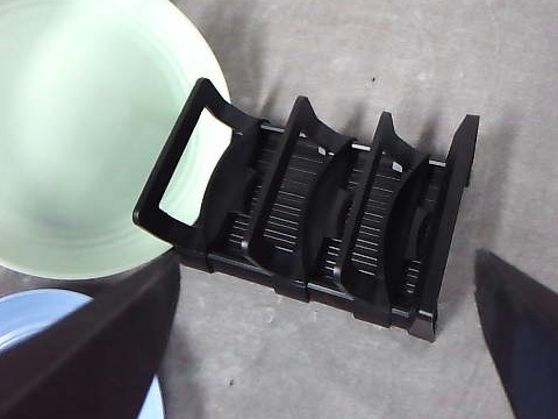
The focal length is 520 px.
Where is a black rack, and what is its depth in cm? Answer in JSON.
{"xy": [313, 214], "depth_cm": 34.5}
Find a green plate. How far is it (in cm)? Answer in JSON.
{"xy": [76, 65], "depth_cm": 35.0}
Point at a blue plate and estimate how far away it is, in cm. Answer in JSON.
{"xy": [6, 321], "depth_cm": 36.6}
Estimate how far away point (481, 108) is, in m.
0.387
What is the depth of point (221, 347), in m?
0.342
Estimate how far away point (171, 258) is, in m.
0.117
